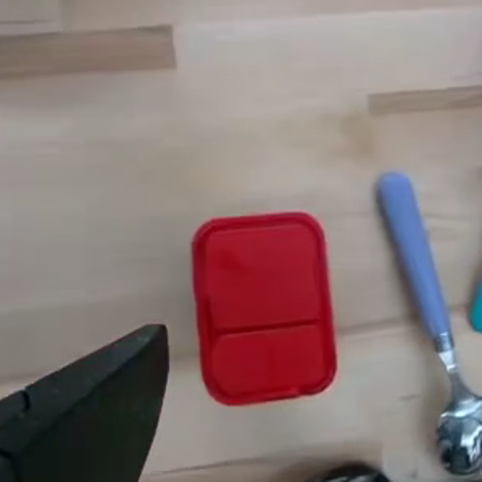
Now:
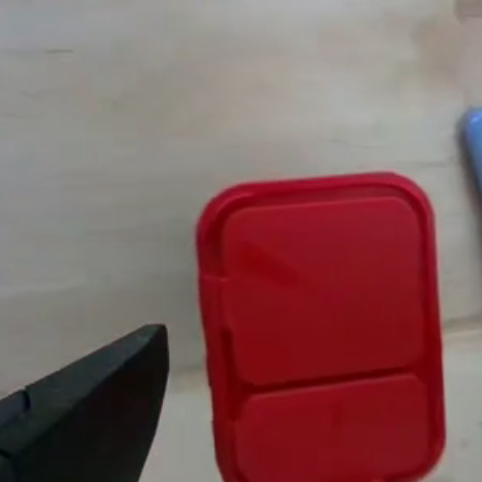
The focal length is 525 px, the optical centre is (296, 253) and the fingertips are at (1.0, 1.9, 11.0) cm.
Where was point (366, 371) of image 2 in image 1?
[286, 322]
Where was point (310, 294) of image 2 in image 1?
[253, 278]
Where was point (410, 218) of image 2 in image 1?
[309, 237]
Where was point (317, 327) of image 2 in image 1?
[257, 297]
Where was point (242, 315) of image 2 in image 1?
[216, 290]
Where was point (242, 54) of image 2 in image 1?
[228, 141]
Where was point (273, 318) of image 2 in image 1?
[233, 291]
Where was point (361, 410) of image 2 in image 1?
[284, 345]
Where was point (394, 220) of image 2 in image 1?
[299, 238]
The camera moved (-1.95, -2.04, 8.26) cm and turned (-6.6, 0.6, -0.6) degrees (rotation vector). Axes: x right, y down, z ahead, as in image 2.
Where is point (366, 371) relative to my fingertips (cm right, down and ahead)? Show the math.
Match in image 1: (286, 322)
Lens distortion: small
With the camera's turn undone = (286, 322) rotated by (6.6, -0.6, 0.6) degrees = (280, 261)
Disparity in y = 261 - 371 = -110 px
Pixels from centre = 261 - 253 = 8 px
Depth = (focal length · move down - pixels from centre · move ahead) / disparity = (525 · (-2.04) - 8 · 8.26) / (-110) = (-1071 - 66.08) / (-110) = -1137.08 / (-110) = 10.3 cm
Right of the camera = (x - centre x) · depth / focal length = (366 - 296) · 10.3 / 525 = 1.4 cm
Down from the camera = (y - centre y) · depth / focal length = (371 - 253) · 10.3 / 525 = 2.3 cm
From the fingertips = (right, down, depth) - fingertips = (1.4, 2.3, 10.3) - (1.0, 1.9, 11.0) = (0.4, 0.4, -0.7) cm
Between the fingers? yes
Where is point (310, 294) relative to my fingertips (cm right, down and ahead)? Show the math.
Match in image 1: (253, 278)
Lens distortion: small
With the camera's turn undone = (253, 278) rotated by (6.6, -0.6, 0.6) degrees = (247, 217)
Disparity in y = 217 - 294 = -77 px
Pixels from centre = 217 - 253 = -36 px
Depth = (focal length · move down - pixels from centre · move ahead) / disparity = (525 · (-2.04) - (-36) · 8.26) / (-77) = (-1071 - (-297.36)) / (-77) = -773.64 / (-77) = 10.0 cm
Right of the camera = (x - centre x) · depth / focal length = (310 - 296) · 10.0 / 525 = 0.3 cm
Down from the camera = (y - centre y) · depth / focal length = (294 - 253) · 10.0 / 525 = 0.8 cm
From the fingertips = (right, down, depth) - fingertips = (0.3, 0.8, 10.0) - (1.0, 1.9, 11.0) = (-0.7, -1.1, -1.0) cm
Between the fingers? maybe
